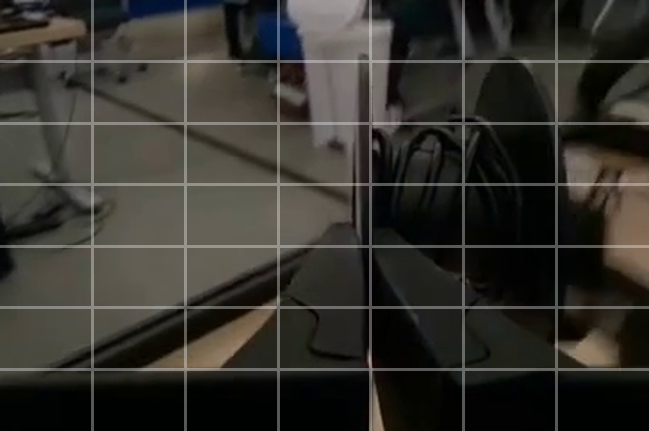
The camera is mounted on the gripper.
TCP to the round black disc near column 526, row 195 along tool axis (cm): 2.2
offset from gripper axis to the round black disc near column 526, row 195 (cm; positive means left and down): [-3.5, -0.3]
